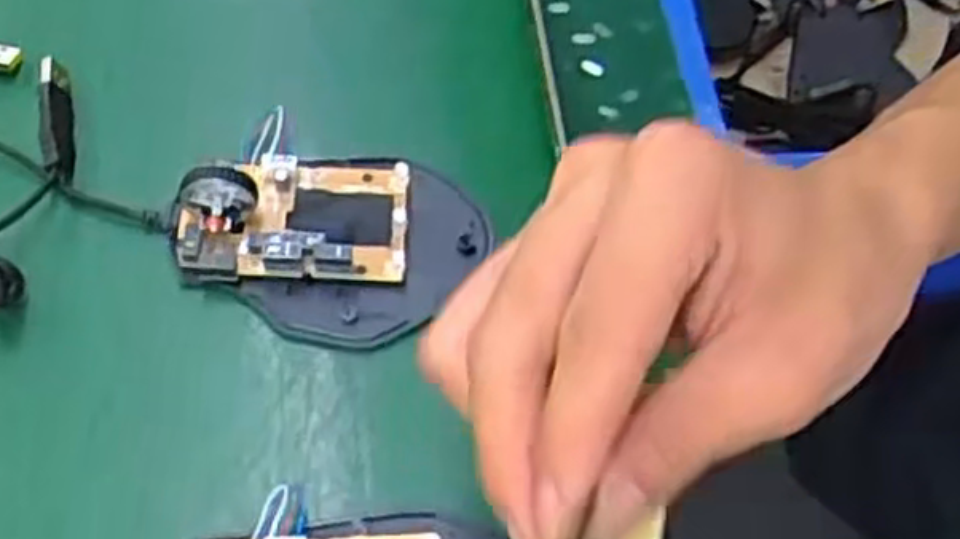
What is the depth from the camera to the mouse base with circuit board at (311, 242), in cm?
38.1
